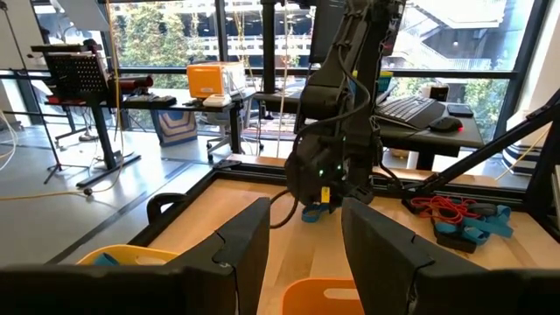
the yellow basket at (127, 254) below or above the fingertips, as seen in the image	Below
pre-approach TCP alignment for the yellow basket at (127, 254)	Left by 8.5 inches, then down by 7.4 inches
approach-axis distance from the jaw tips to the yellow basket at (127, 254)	8.2 inches
